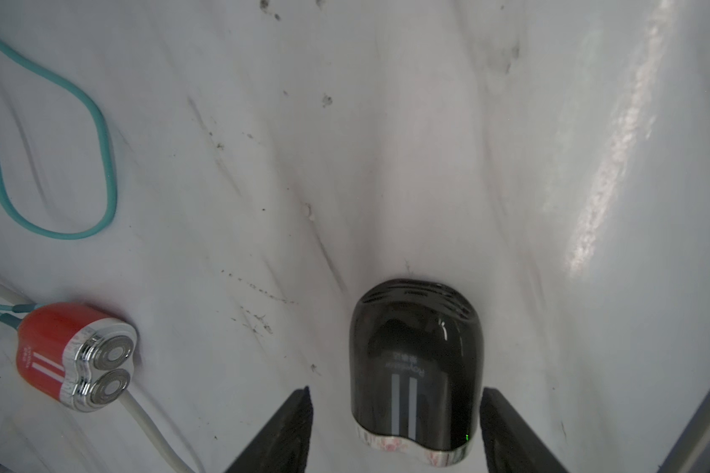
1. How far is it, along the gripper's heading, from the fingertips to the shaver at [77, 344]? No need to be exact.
65 millimetres
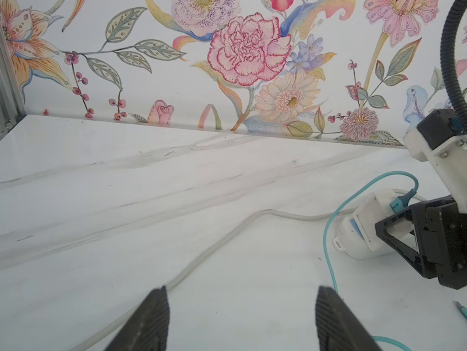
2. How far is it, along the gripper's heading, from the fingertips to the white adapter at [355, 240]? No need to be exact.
206 millimetres
